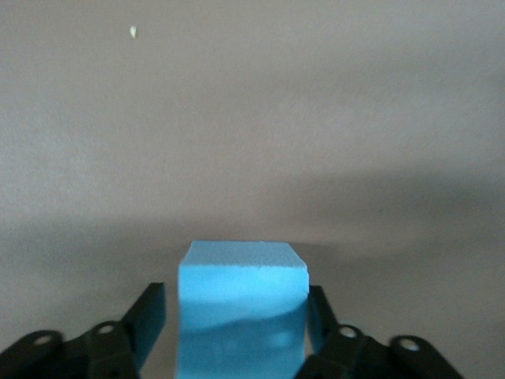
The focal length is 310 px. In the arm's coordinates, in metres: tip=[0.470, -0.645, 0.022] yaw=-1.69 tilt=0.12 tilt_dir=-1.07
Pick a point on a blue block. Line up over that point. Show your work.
Blue block: pixel (241, 309)
Going straight down, the gripper lands at: (235, 308)
Offset right in the image ≈ 0.002 m
Offset up in the image ≈ 0.010 m
Image right, in the arm's axes = (cos(yaw), sin(yaw)) = (cos(-1.69), sin(-1.69)) = (-0.119, -0.993)
Image up, in the arm's axes = (-sin(yaw), cos(yaw)) = (0.993, -0.119)
Move = offset right × image right + offset up × image up = 0.002 × (-0.119, -0.993) + 0.010 × (0.993, -0.119) = (0.010, -0.003) m
Target = tip + move = (0.470, -0.645) + (0.010, -0.003) = (0.480, -0.648) m
Distance to move = √(0.010² + (-0.003)²) = 0.010 m
Lined up to begin with (within 0.02 m)? 0.010 < 0.02, so yes
